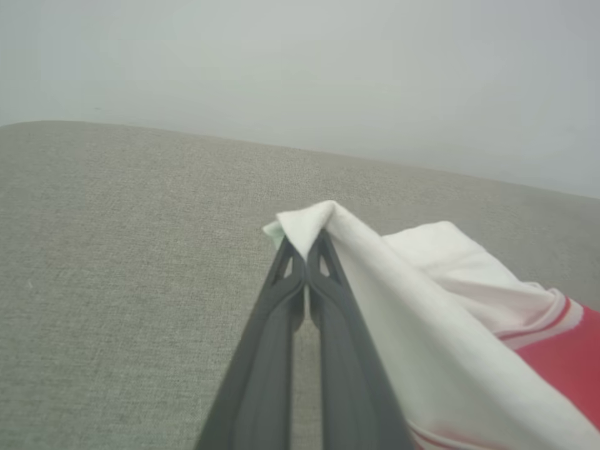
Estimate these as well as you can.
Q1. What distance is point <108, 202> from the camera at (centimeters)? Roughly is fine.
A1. 27 centimeters.

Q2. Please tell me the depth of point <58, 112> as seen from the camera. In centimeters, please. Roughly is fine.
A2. 59 centimeters.

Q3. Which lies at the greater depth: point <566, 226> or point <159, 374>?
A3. Point <566, 226>.

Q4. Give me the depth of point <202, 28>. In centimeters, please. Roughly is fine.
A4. 49 centimeters.

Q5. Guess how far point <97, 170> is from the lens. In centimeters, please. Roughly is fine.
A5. 31 centimeters.

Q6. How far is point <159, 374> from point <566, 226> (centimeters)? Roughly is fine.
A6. 46 centimeters.

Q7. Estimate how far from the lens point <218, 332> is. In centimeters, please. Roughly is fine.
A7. 20 centimeters.

